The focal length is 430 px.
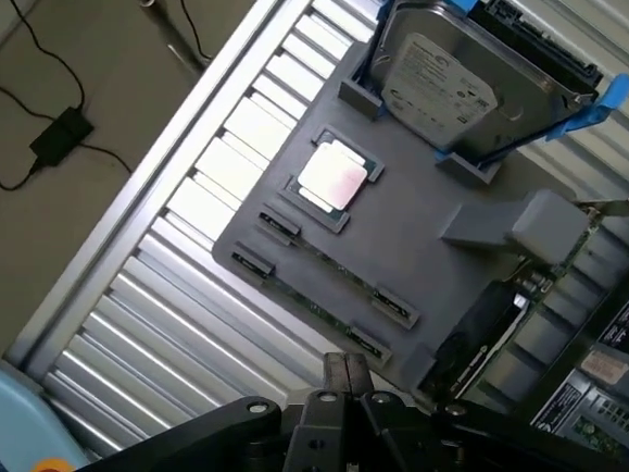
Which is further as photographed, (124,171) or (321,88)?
(124,171)

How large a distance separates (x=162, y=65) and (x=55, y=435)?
1.114 metres

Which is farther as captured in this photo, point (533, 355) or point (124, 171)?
point (124, 171)

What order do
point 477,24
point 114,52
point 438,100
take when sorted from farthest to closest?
1. point 114,52
2. point 438,100
3. point 477,24

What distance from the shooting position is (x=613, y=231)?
1.135 ft

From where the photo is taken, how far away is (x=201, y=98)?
344 millimetres

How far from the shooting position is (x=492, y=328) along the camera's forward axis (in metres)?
0.266

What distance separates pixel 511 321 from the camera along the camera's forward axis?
26.4cm

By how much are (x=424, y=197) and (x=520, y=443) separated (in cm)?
26.2

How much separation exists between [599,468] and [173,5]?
1.410m

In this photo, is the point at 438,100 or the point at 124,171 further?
the point at 124,171

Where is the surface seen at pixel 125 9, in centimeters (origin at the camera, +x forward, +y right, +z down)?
(119.9, -53.3, -63.9)

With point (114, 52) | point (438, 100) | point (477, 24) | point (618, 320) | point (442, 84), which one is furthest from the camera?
point (114, 52)

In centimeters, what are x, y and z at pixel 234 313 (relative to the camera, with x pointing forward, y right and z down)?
(34.8, -6.6, 6.4)

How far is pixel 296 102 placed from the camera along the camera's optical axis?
1.131 ft

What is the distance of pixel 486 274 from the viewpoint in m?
0.337

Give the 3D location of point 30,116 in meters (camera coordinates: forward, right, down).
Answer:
(1.206, -0.810, -0.340)

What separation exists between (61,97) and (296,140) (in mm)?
1160

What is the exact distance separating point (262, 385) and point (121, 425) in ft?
0.407

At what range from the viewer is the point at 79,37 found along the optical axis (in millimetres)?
1201

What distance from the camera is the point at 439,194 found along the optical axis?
336mm

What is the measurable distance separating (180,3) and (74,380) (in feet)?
3.878

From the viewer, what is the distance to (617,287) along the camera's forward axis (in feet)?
1.076
